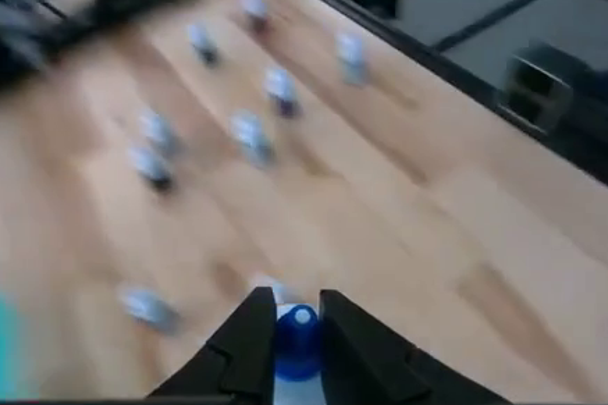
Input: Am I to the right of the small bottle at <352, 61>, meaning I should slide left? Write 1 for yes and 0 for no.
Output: 0
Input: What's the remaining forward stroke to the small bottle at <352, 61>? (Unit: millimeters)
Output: Around 394 millimeters forward.
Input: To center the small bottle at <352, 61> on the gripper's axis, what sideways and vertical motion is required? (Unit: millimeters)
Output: Go 78 millimeters right and 66 millimeters up.
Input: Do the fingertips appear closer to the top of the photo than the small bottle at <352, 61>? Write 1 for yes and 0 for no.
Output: 0.
